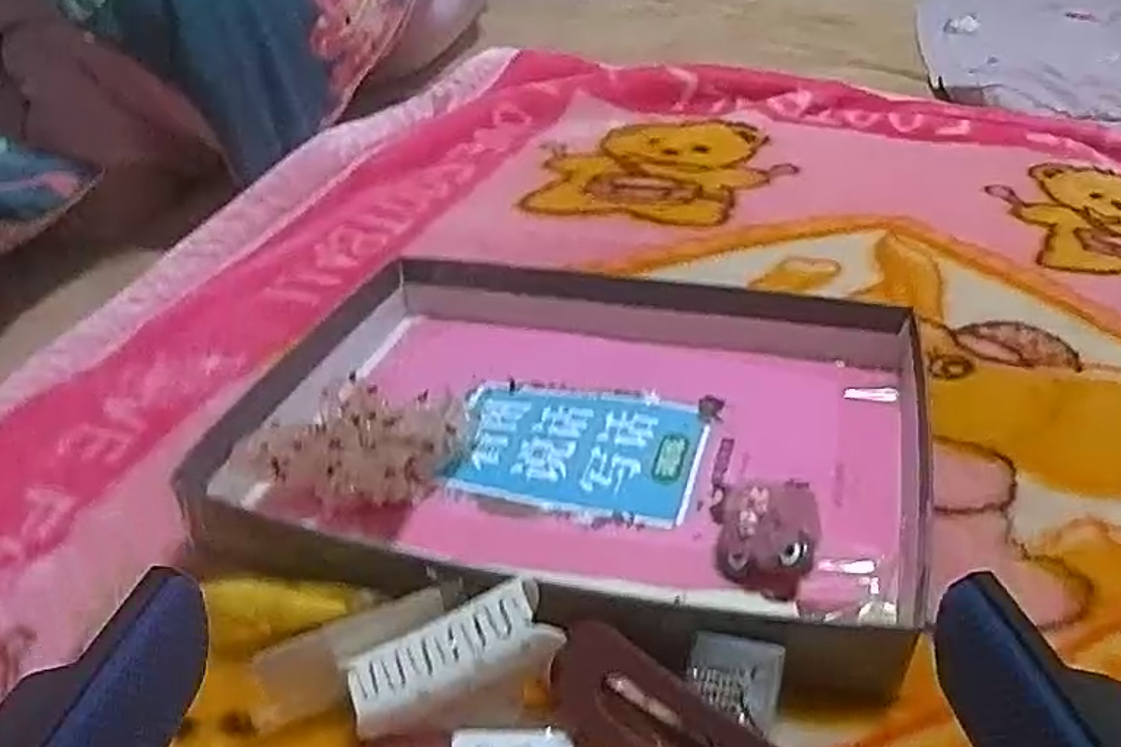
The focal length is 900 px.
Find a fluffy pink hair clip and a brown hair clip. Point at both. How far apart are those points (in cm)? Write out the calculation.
Fluffy pink hair clip: pixel (373, 450), depth ≈ 38.3 cm
Brown hair clip: pixel (640, 714), depth ≈ 26.5 cm
Offset in the image plane ≈ 12.8 cm
Depth offset = 38.3 - 26.5 = 11.8 cm
Distance = sqrt(offset in the image plane^2 + depth offset^2) = sqrt(12.8^2 + 11.8^2) = 17.4 cm
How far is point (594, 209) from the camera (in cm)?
65.8
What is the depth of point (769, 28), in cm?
114.9
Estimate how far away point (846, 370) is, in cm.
46.8
